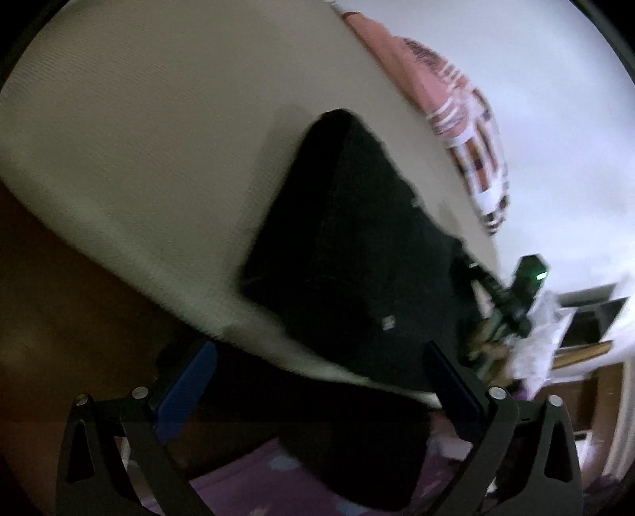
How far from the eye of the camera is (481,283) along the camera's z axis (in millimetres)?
309

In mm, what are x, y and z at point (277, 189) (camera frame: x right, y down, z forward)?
(-26, -48, 143)

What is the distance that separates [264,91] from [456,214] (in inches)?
16.14

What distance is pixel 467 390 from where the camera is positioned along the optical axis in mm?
67

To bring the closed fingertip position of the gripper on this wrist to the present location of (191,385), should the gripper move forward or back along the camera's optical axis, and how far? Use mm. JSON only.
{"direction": "back", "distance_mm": 52}

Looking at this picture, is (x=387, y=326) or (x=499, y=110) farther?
(x=499, y=110)

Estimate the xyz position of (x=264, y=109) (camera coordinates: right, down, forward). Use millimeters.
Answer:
(-39, -112, 144)

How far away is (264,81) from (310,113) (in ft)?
0.158

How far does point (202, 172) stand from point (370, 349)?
0.144m

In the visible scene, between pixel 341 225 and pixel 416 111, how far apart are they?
1.468 feet

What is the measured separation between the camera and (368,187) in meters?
0.137

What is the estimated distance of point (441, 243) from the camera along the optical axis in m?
0.260

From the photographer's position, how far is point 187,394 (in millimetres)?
75

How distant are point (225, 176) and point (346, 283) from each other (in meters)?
0.087

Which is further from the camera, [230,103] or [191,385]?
[230,103]

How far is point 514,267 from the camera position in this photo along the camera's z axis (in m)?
0.907

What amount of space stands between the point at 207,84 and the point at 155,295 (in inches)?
5.29

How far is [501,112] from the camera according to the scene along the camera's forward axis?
43.8 cm

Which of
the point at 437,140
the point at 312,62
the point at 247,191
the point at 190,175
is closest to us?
the point at 190,175

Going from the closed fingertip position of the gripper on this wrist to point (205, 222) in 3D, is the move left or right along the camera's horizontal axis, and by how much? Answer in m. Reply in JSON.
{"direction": "left", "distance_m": 0.057}

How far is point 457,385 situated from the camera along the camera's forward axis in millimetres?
72

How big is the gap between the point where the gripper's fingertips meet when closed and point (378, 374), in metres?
0.067

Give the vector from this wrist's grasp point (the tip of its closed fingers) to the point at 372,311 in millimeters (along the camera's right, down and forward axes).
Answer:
(32, -9, 12)

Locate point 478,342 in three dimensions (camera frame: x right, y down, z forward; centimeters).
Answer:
(23.9, 11.2, 30.1)

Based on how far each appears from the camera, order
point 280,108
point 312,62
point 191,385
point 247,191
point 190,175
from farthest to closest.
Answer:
point 312,62 → point 280,108 → point 247,191 → point 190,175 → point 191,385

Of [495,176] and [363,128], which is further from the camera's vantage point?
[495,176]

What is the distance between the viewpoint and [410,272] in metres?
0.188
